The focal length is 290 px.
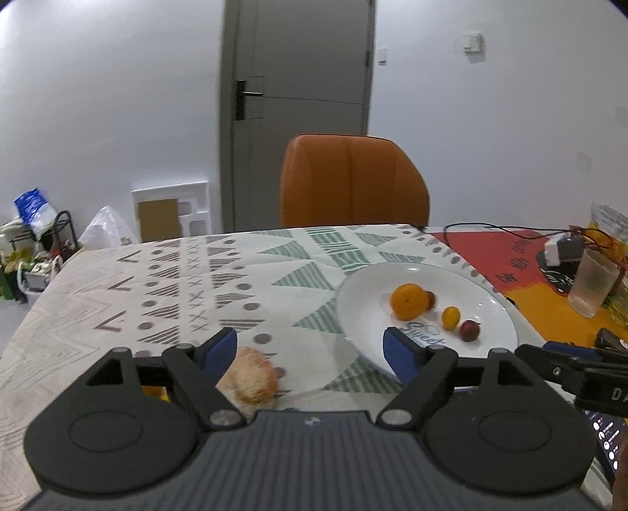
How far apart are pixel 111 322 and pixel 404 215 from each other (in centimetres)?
80.7

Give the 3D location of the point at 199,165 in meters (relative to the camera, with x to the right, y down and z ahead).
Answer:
(-0.639, -0.553, 1.511)

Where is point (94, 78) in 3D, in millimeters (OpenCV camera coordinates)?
(-1219, -1040, 1042)

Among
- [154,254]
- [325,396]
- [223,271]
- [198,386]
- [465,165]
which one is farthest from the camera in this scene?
[465,165]

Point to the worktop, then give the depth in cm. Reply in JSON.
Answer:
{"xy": [117, 282], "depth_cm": 35.8}

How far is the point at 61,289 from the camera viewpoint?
1.067 ft

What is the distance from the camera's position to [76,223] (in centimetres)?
138.3

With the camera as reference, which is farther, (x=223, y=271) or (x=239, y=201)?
(x=239, y=201)

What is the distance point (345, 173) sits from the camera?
0.814 metres

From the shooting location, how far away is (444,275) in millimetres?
361

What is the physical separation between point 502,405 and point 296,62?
1.770 m

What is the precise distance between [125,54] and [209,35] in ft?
1.614

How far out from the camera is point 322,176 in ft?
2.494

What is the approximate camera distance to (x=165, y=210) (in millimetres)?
1509

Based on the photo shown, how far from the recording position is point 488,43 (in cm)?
69.7

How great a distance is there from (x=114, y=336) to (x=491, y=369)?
1.113 ft

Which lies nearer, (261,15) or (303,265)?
(303,265)

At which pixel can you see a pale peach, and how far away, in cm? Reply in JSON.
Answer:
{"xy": [251, 375], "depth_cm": 22.6}

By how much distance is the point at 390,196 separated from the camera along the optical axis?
858mm
